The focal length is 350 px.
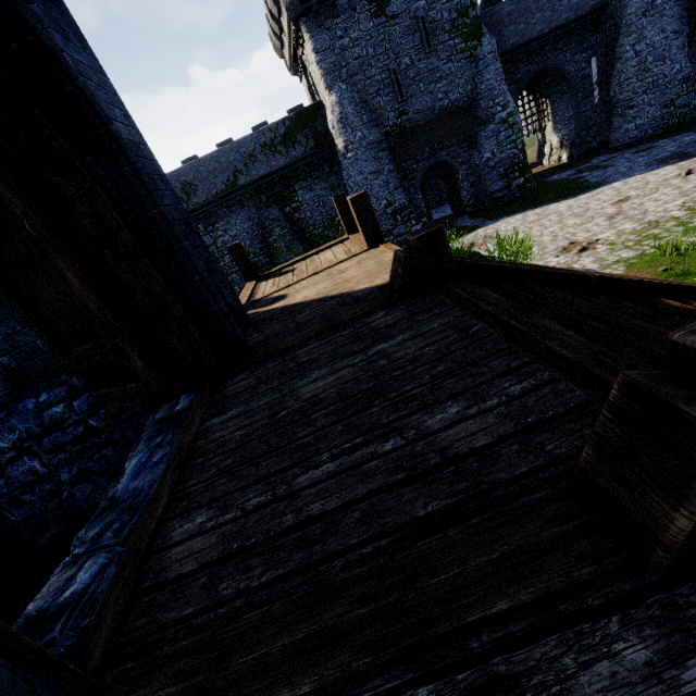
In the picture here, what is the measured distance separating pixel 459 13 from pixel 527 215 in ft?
41.9

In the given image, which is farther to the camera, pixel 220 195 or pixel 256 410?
pixel 220 195

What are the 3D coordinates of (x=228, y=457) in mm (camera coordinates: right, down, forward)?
(-862, 791, 2520)

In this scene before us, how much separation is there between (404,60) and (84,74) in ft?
75.1

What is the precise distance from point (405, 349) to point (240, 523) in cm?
169

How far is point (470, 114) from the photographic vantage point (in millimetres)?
21578

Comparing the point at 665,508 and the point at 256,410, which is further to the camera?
the point at 256,410

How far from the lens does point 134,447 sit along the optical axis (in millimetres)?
4340

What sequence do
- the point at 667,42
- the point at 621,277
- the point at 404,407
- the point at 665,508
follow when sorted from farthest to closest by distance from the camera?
the point at 667,42 > the point at 621,277 > the point at 404,407 > the point at 665,508

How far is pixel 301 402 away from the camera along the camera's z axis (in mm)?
2760

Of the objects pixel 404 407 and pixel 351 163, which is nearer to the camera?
pixel 404 407

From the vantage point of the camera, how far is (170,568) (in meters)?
1.85

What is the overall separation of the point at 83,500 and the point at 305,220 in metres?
24.4

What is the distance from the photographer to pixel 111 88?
408 centimetres

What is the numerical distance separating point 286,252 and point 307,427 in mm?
24408

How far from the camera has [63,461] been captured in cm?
454

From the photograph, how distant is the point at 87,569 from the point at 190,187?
26.6 meters

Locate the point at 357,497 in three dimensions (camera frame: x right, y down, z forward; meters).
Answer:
(0.05, 0.76, 1.76)

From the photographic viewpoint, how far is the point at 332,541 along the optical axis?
1600 mm

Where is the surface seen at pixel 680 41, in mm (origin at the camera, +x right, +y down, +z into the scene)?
(20421, -18817, 21391)

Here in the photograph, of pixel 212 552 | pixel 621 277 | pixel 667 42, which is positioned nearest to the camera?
pixel 212 552

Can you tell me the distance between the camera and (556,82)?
2595cm

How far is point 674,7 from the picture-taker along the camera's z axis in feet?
68.1
